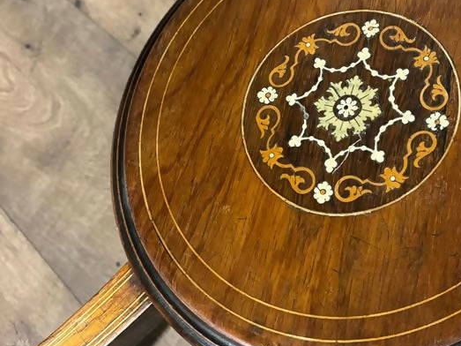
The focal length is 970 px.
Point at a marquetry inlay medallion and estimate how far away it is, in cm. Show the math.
Pixel: (352, 112)
Endpoints: (255, 167), (449, 56)
Size in the image = √((449 - 255)² + (167 - 56)²) = 224 px
Actual size ≈ 11.0 cm
Depth = focal length · actual size / size in the image = 970 · 11.0 / 224 = 47.6 cm
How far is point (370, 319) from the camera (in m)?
0.434
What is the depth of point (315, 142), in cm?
47.8
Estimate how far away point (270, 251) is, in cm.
45.8
